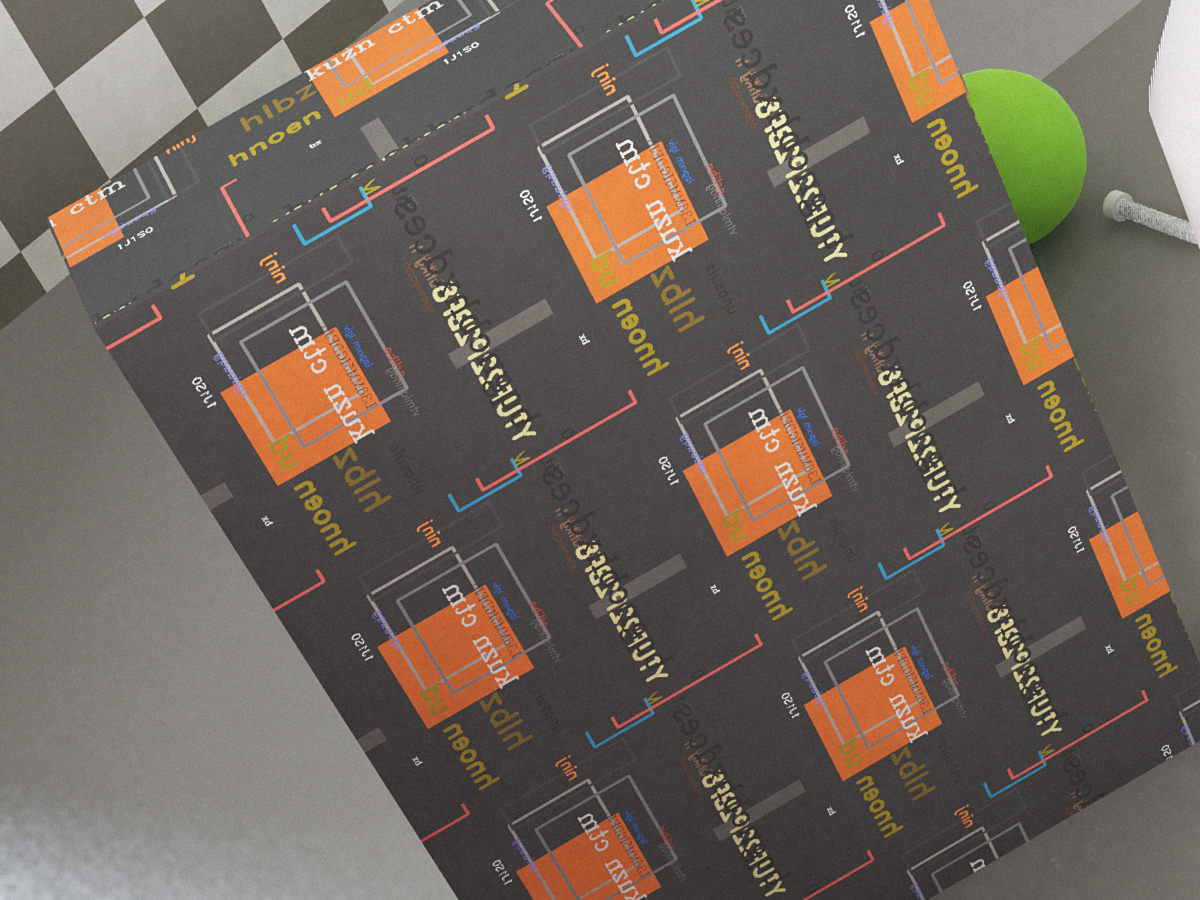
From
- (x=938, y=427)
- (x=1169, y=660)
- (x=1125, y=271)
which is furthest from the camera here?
(x=1125, y=271)

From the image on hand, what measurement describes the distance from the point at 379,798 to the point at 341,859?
0.024 m

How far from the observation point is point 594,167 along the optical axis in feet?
2.526

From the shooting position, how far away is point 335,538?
79.8cm

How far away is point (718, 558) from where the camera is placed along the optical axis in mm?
838

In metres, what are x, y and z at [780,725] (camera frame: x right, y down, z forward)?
(0.046, 0.070, 0.872)

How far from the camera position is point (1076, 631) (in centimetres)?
88.9

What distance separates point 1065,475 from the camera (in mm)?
861

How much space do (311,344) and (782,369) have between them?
117 millimetres

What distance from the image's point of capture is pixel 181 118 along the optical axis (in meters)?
1.403

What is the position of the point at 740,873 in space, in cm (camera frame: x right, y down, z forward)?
(3.6, 11.0, 89.3)

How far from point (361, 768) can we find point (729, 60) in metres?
0.357

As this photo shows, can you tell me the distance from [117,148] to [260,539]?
2.053 ft

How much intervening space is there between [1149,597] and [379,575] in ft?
0.694

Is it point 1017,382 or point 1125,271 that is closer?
point 1017,382

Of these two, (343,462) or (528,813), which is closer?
(343,462)

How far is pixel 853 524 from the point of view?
33.32 inches

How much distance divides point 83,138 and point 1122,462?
526 millimetres

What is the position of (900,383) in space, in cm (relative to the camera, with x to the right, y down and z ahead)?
(7.2, -1.6, 82.9)

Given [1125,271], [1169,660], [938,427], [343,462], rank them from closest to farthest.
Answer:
[343,462], [938,427], [1169,660], [1125,271]

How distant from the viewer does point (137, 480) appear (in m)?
1.216

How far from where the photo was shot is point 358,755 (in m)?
1.060
